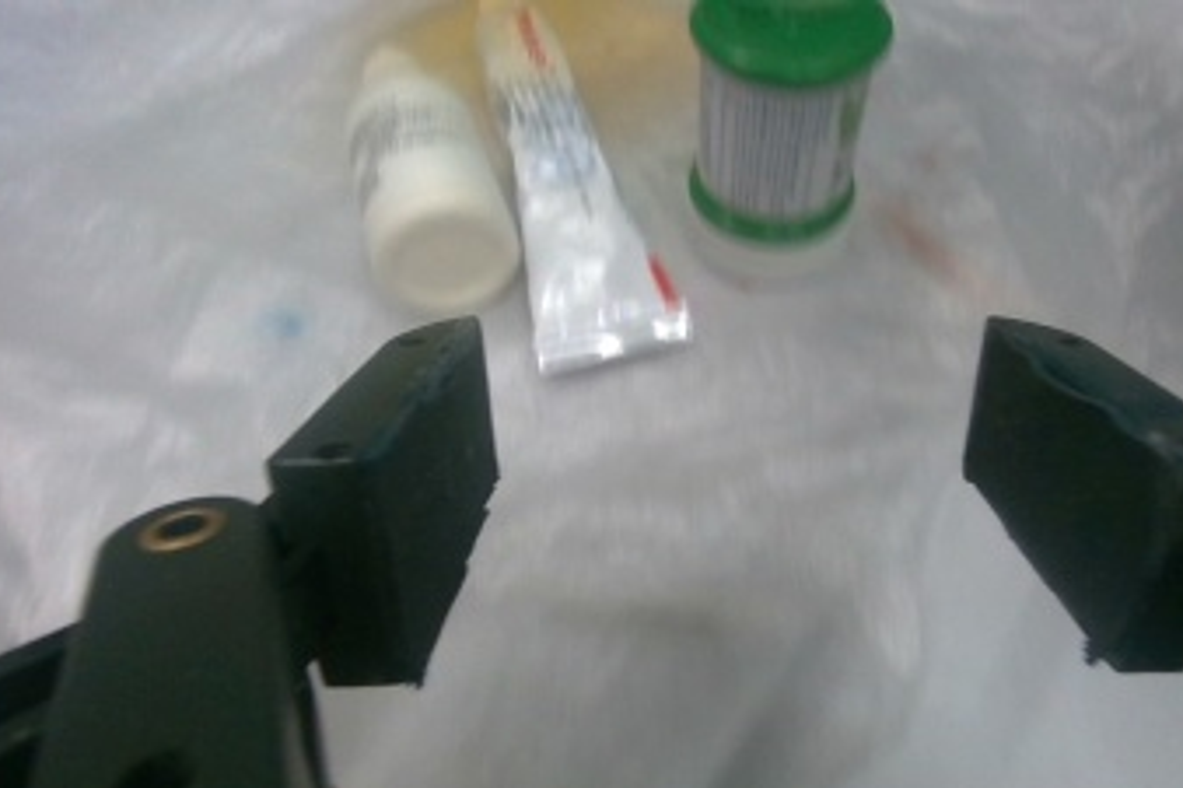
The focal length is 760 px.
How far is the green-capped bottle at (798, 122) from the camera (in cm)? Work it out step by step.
Real span ≈ 3.3 cm
Opposite edges: (701, 122), (862, 122)
Apparent span = 862 - 701 = 161 px
Distance = focal length · real span / apparent span = 760 · 3.3 / 161 = 15.6 cm
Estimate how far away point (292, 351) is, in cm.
16.4
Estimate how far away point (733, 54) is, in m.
0.142
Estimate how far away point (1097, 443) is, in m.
0.081
